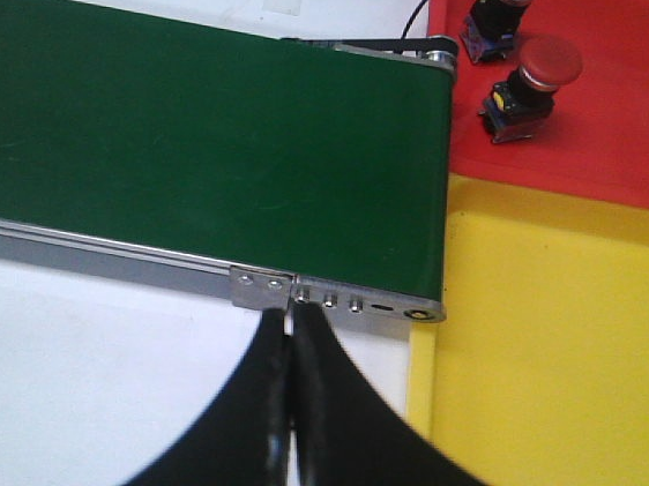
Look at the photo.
gripper lateral delta to the red tray at (x=595, y=150) (mm): right 219
EE-frame delta to the yellow plastic tray at (x=536, y=384) (mm): right 144, down 154 and forward 183
forward fingertip travel left to the red tray at (x=595, y=150) (mm): 306
